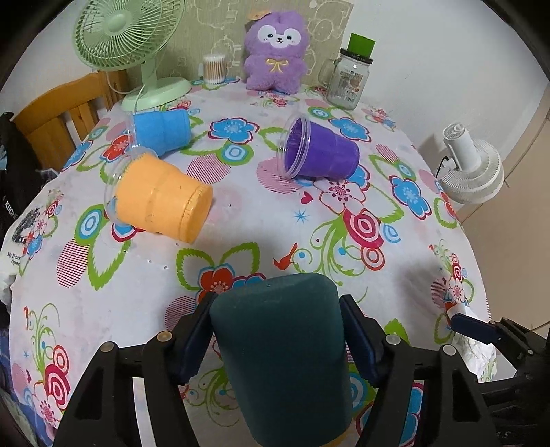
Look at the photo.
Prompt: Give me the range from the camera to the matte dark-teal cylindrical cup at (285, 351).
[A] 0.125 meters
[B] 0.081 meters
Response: B

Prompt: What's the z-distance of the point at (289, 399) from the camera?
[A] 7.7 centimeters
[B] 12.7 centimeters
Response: A

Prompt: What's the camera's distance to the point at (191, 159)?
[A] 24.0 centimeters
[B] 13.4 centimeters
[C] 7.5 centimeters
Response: A

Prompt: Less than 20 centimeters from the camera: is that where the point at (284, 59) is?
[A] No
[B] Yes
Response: A

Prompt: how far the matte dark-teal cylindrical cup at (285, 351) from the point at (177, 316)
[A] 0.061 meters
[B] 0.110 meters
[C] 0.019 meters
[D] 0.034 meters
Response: B

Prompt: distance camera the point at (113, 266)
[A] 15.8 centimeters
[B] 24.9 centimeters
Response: A

